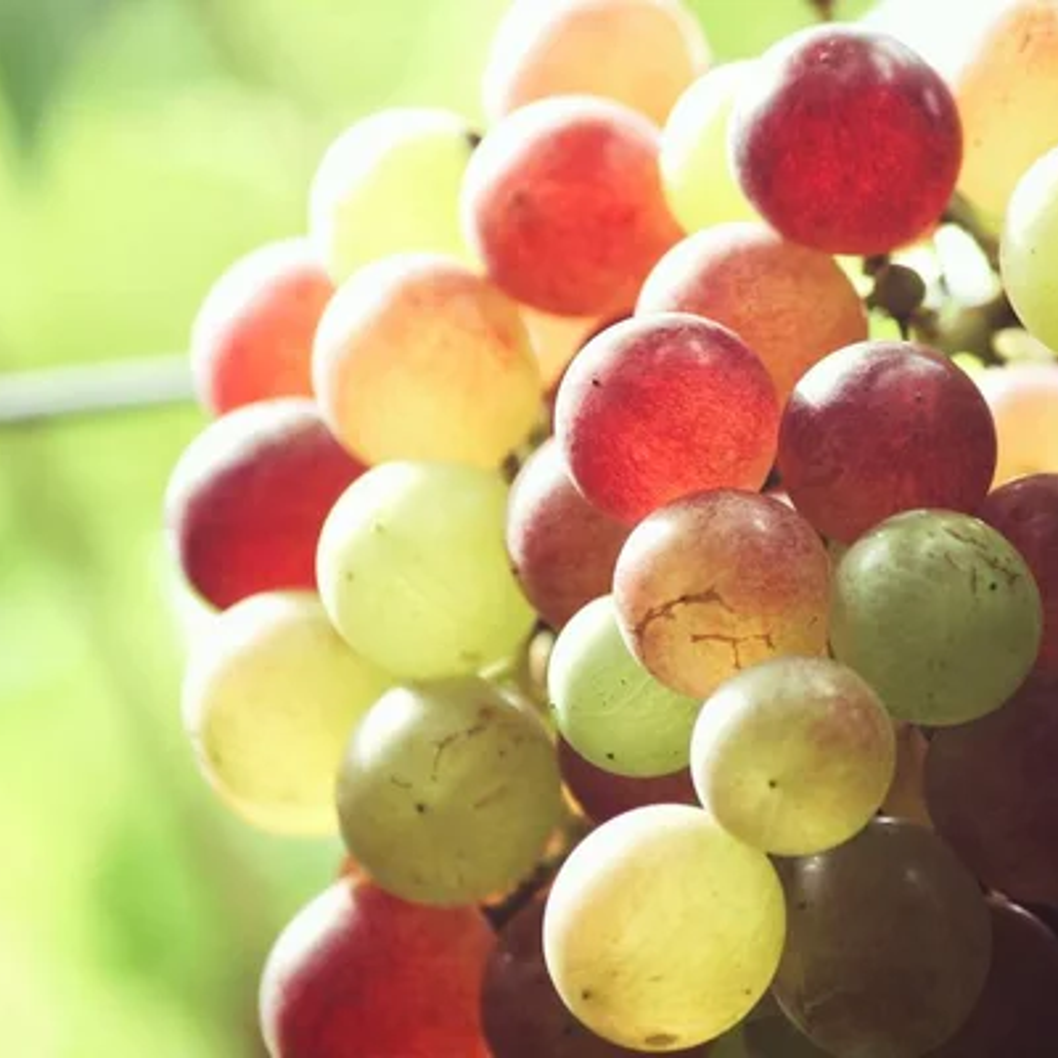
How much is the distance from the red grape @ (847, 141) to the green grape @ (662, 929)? 6.5 centimeters
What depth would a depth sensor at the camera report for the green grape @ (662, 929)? 22.9 centimeters
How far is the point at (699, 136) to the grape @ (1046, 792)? 6.6 centimeters
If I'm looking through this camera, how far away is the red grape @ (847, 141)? 24.7 centimeters
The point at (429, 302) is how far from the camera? 26.3 centimeters
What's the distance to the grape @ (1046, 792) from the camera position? 23.6 centimeters
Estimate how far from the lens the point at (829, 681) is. 22.8 centimeters
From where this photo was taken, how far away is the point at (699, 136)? 26.5 centimeters
